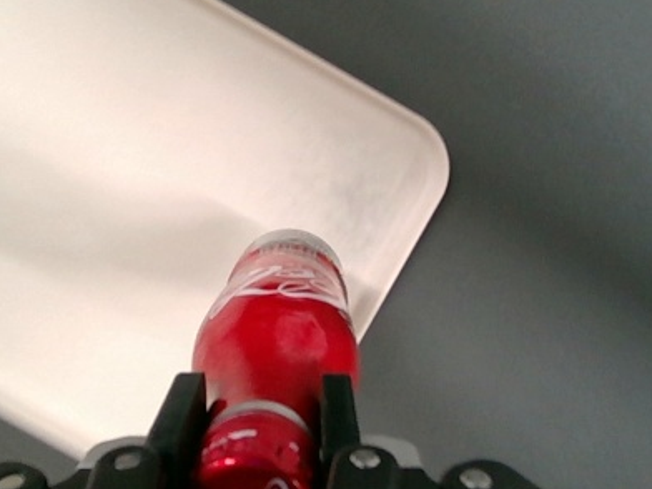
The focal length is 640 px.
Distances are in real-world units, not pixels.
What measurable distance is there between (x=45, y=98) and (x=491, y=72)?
0.263 m

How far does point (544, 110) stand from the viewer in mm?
388

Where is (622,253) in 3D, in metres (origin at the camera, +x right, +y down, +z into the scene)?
(0.182, 0.005, 0.403)

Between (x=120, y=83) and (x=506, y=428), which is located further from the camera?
(x=506, y=428)

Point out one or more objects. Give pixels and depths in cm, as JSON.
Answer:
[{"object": "cream tray", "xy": [5, 175], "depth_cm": 35.9}, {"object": "coke bottle", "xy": [271, 355], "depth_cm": 15.9}]

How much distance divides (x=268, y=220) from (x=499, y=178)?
14.1 cm

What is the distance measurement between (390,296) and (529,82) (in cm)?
15.4

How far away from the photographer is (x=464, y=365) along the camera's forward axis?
1.316 ft

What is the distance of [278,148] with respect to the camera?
0.373m

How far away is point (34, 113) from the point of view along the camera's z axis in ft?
1.168

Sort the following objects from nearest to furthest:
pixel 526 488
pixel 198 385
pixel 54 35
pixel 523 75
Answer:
pixel 526 488 → pixel 198 385 → pixel 54 35 → pixel 523 75

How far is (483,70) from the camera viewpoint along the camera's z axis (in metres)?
0.381

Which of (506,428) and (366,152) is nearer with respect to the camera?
(366,152)

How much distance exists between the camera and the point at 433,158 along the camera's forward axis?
0.380 metres

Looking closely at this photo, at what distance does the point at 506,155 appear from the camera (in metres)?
0.389

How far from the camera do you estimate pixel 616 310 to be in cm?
40.7

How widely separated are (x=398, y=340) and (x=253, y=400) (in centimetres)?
26.1

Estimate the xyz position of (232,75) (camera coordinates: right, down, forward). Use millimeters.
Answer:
(-55, -99, 365)
